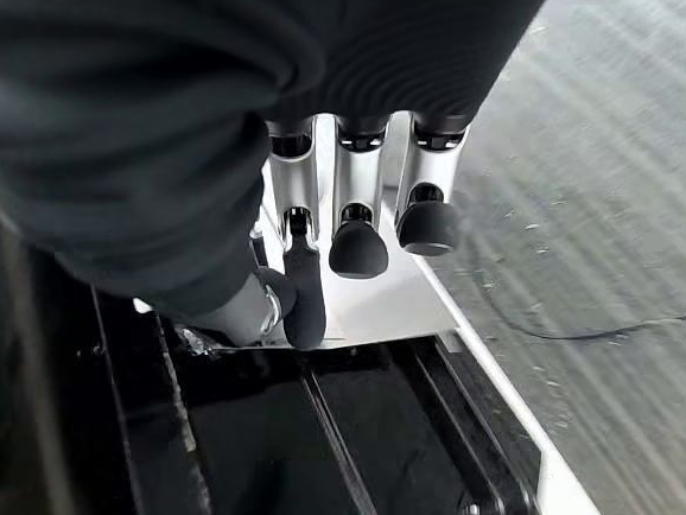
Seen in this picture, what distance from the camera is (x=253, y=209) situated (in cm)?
7.4

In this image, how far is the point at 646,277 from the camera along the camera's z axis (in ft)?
1.728

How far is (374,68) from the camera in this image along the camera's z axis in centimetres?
7.4

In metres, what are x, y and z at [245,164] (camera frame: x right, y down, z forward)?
(-0.017, -0.016, 0.063)

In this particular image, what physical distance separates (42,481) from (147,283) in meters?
0.078

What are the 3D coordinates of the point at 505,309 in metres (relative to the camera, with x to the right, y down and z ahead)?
(0.253, 0.082, 0.598)

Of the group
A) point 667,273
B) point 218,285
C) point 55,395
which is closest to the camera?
point 218,285

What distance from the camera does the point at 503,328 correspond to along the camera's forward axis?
593 mm

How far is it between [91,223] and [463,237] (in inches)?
25.18

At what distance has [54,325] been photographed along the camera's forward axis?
0.388 ft

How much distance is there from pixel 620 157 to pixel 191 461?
66.6 cm

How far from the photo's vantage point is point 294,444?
0.382 feet

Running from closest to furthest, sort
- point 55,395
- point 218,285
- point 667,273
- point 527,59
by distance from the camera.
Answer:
point 218,285, point 55,395, point 667,273, point 527,59

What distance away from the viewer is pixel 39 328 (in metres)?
0.115

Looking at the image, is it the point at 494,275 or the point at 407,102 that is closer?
the point at 407,102

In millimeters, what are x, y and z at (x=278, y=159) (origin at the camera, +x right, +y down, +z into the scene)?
(-22, -33, 128)

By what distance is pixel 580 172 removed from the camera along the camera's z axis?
58.2 cm

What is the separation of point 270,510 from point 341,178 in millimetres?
106

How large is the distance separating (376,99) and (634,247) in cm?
60.0

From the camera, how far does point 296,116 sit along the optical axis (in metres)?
0.087

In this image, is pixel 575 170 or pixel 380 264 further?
pixel 575 170

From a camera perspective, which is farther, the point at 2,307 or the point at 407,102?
the point at 2,307

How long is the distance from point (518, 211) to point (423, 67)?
0.597m
